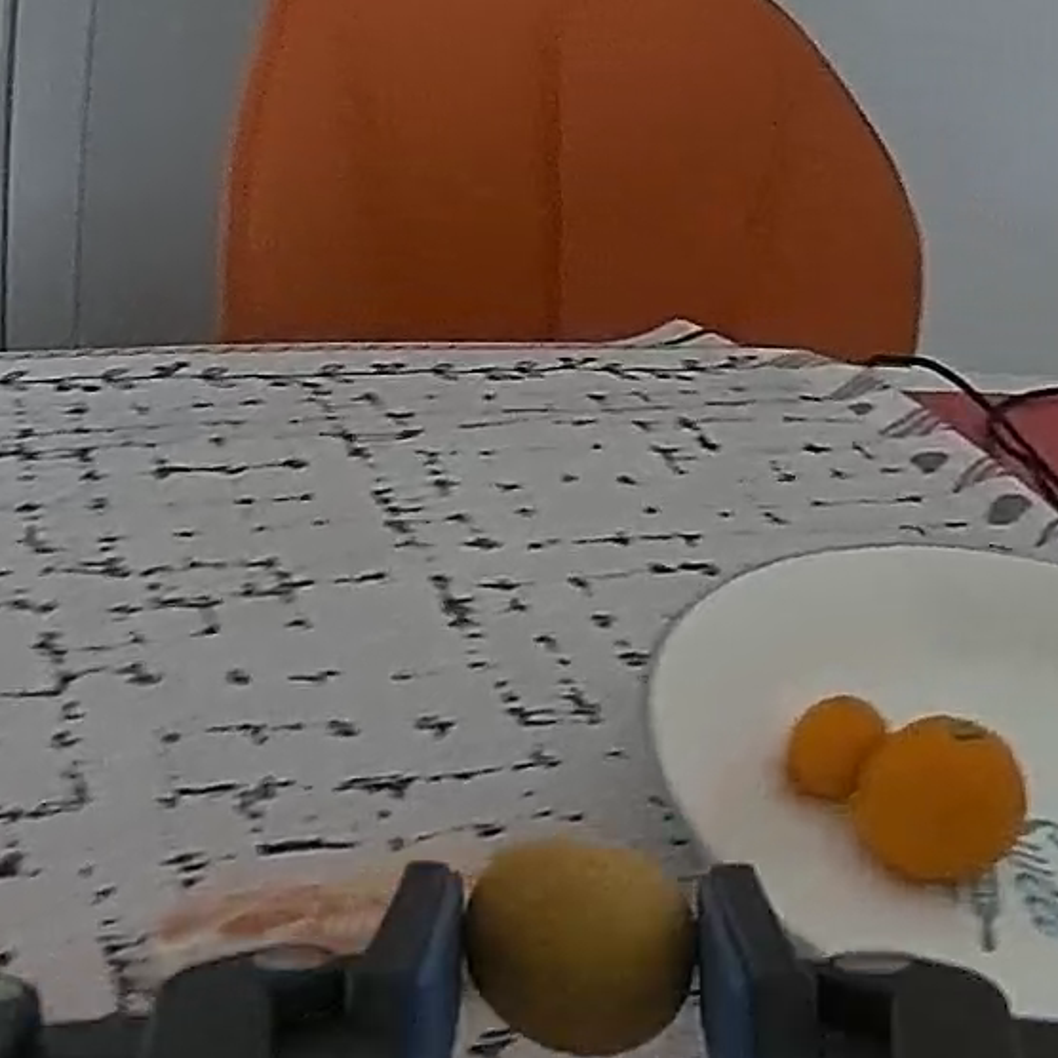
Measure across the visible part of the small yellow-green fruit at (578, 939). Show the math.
Real size ≈ 2.1 cm
Edges: (559, 1049), (596, 843)
Apparent size = √((596 − 559)² + (1049 − 843)²) = 209 px
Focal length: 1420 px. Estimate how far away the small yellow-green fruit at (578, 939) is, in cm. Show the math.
Depth = focal length × real size ÷ apparent size = 1420 × 2.1 ÷ 209 = 14.3 cm
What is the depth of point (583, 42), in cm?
85.7
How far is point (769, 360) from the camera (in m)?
0.630
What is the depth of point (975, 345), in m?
1.266
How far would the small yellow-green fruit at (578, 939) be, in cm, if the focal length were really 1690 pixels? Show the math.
Depth = focal length × real size ÷ apparent size = 1690 × 2.1 ÷ 209 = 17.0 cm
